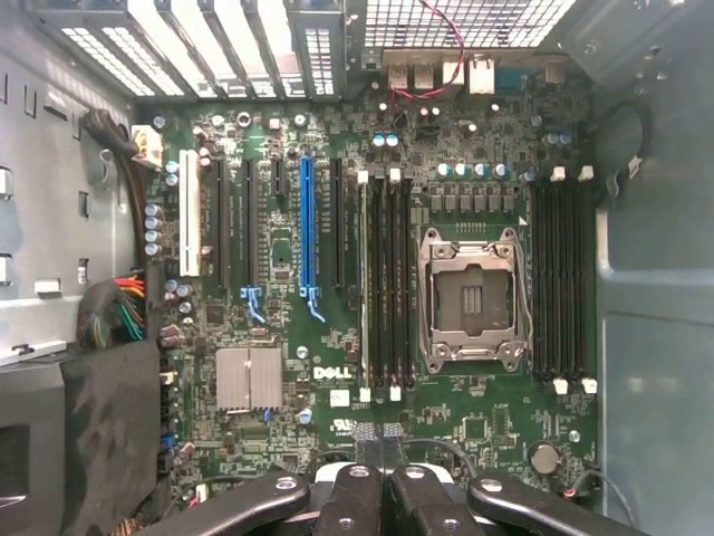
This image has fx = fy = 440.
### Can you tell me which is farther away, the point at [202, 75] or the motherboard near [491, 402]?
motherboard near [491, 402]

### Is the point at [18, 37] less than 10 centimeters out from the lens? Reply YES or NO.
NO

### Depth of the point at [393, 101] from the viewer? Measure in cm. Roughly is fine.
31

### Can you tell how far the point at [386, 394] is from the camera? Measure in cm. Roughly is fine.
31

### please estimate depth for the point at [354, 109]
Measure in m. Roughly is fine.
0.32

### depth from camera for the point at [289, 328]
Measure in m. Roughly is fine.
0.31

